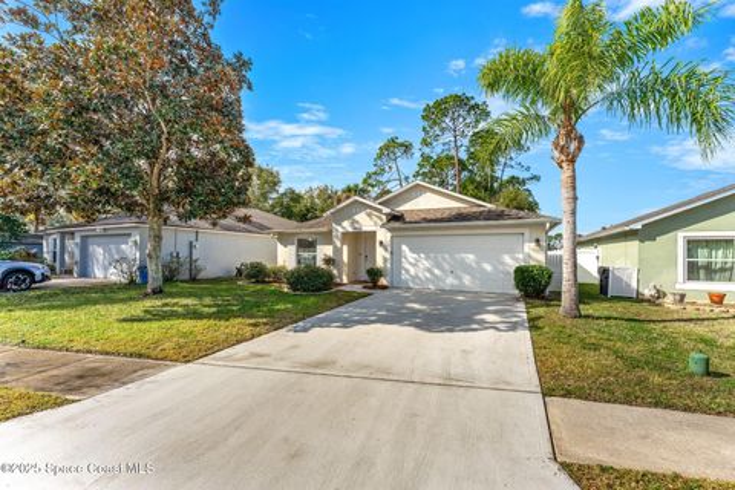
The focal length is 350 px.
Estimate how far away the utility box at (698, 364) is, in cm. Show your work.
Opposite edges: (698, 352), (698, 375)
Real size ~ 35.9 cm
Size in pixels = 375 - 352 = 23 px
Depth = focal length * real size / size in pixels = 350 * 35.9 / 23 = 546.3 cm
